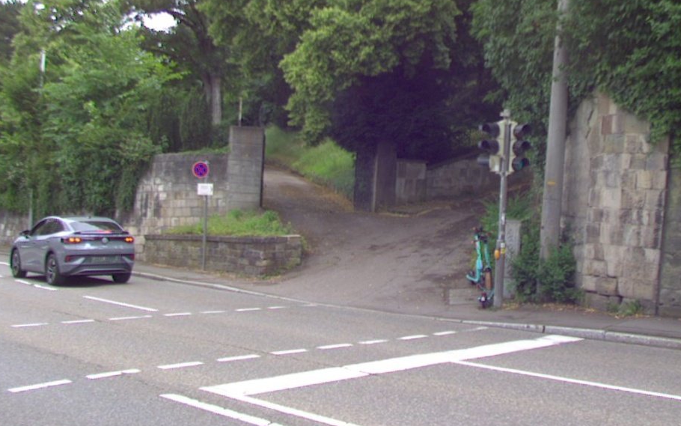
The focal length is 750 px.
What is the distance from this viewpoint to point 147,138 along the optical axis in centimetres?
2506

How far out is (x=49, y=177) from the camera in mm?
32016

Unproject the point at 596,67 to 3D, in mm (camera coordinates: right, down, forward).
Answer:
(4223, -2342, 12046)

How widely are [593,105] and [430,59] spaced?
14017 millimetres

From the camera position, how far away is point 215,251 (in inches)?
807

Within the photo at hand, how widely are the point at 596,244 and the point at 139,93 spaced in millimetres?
19155

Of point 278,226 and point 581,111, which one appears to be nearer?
point 581,111

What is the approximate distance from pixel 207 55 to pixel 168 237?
26.8m

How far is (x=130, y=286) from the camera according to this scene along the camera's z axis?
58.6 feet

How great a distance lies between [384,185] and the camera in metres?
25.0

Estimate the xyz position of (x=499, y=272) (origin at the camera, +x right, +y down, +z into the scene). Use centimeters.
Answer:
(277, 101, 1284)

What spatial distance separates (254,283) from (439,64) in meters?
12.2

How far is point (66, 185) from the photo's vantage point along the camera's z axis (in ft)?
99.0

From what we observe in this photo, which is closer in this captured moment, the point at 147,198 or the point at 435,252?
the point at 435,252

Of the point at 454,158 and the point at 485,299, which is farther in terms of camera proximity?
the point at 454,158

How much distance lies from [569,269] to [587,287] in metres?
0.46

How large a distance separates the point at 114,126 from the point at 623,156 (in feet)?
65.6

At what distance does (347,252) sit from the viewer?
1966cm

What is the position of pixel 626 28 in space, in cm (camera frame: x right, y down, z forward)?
(431, -270, 1092)

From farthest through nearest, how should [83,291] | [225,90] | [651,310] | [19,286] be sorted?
[225,90] → [19,286] → [83,291] → [651,310]

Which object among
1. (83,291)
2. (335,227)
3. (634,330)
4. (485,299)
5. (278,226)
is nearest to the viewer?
(634,330)

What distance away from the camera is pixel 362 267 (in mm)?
18123

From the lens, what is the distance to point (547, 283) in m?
12.9
